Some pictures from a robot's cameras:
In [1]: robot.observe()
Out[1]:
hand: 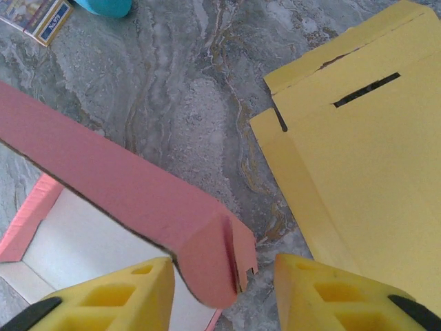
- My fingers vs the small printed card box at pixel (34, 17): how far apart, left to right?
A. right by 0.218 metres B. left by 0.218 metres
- B
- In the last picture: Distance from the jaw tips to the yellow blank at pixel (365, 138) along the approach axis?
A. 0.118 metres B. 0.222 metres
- A
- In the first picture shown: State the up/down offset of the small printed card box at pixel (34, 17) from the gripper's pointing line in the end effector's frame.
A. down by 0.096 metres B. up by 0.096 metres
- B
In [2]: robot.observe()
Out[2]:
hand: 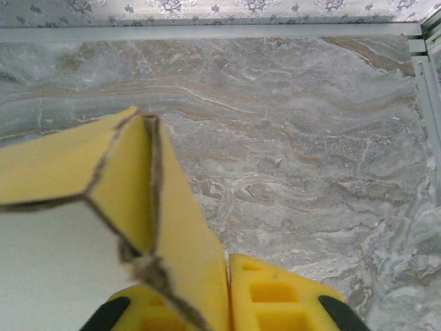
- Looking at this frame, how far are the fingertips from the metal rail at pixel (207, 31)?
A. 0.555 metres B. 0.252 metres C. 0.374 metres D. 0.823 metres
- C
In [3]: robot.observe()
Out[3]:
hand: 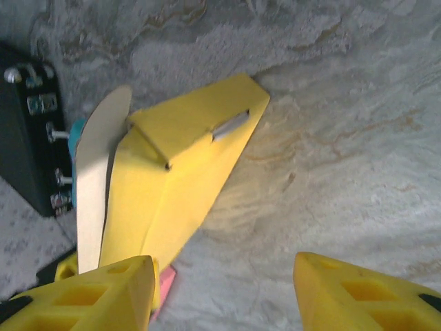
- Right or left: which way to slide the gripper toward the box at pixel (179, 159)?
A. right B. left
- B
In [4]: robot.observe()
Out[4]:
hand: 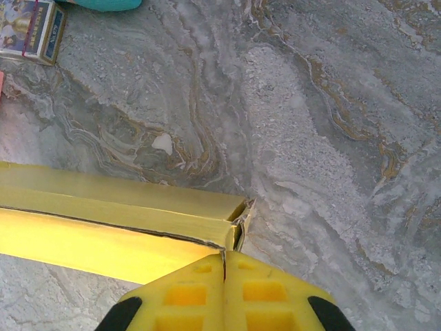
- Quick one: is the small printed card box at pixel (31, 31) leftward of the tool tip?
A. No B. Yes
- B
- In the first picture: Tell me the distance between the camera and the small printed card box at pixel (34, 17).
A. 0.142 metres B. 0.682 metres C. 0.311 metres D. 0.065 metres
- C
